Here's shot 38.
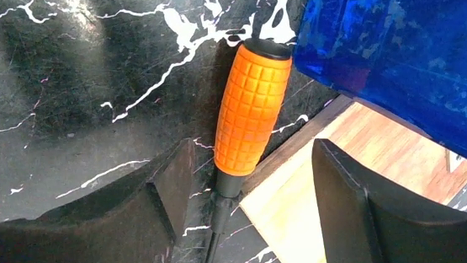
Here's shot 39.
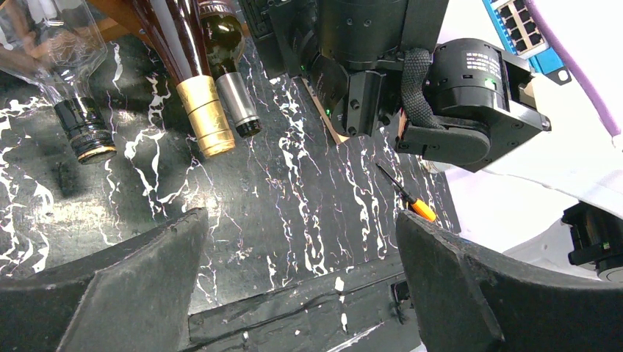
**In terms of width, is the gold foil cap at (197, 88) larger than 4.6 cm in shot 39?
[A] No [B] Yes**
[A] No

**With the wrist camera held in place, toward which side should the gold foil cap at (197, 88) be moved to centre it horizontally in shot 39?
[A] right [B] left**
[A] right

